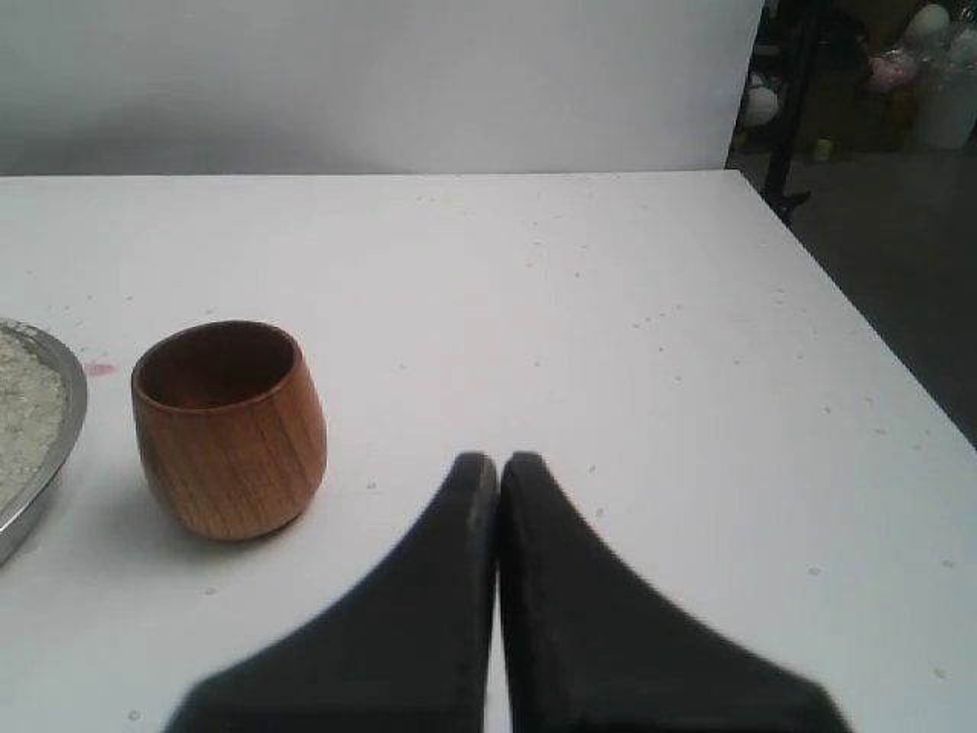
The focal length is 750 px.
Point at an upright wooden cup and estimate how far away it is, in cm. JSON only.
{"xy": [231, 435], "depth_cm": 29.5}
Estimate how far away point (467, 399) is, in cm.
42.0
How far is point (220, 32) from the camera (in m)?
0.65
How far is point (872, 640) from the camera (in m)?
0.30
